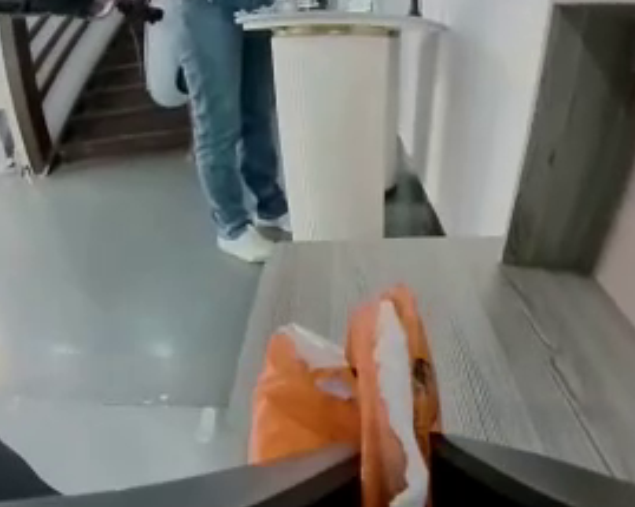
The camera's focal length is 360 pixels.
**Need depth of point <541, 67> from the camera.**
Roughly 303 millimeters from the viewpoint.

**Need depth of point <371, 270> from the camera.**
Roughly 465 millimeters from the viewpoint.

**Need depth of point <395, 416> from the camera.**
Roughly 89 millimeters from the viewpoint.

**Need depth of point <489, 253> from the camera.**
Roughly 468 millimeters from the viewpoint.

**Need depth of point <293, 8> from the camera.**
Roughly 811 millimeters from the viewpoint.

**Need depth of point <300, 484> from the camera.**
Roughly 75 millimeters from the viewpoint.

